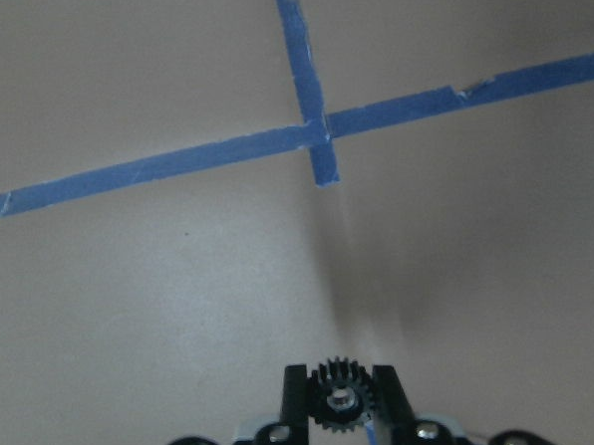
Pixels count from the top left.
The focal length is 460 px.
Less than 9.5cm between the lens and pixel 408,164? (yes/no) No
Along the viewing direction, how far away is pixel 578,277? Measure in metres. Approximately 0.182m.
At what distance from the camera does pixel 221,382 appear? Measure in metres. That's 0.203m.
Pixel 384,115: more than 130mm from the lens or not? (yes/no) Yes
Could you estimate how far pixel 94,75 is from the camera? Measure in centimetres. 19.3cm, roughly.
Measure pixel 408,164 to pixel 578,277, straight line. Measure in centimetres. About 8.2cm.
